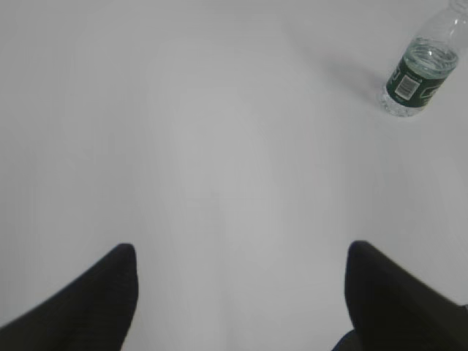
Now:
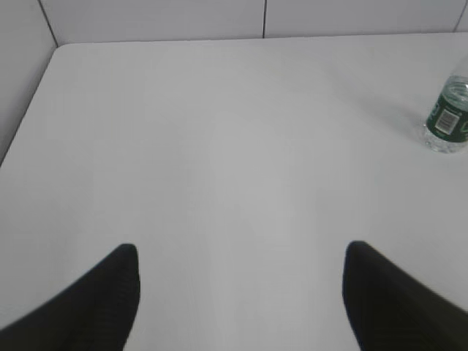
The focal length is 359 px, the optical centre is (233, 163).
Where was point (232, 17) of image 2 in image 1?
out of view
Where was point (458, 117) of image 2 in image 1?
[418, 83]
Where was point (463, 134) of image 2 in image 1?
[422, 100]
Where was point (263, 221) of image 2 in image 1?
[223, 204]
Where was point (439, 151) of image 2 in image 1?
[397, 115]
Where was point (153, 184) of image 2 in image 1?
[103, 169]
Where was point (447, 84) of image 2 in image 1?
[410, 46]
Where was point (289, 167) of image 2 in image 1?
[248, 141]
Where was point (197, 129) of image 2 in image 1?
[148, 101]
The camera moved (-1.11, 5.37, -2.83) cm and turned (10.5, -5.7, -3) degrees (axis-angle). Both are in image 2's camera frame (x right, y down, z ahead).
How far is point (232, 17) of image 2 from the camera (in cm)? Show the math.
Match in image 1: out of view, so can't triangulate
Depth: about 70.1 cm
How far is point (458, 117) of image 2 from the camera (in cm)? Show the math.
Match in image 1: (418, 83)
Lens distortion: small
With the camera's turn undone = (418, 83) rotated by (-10.5, 5.7, 3) degrees = (464, 158)
Parallax in y = 158 - 117 = 41 px
Pixels from centre = 158 - 163 = -5 px
Depth = (focal length * move down - pixels from centre * move ahead) / parallax = (359 * 5.37 - (-5) * (-2.83)) / 41 = (1927.83 - 14.15) / 41 = 1913.68 / 41 = 46.7 cm
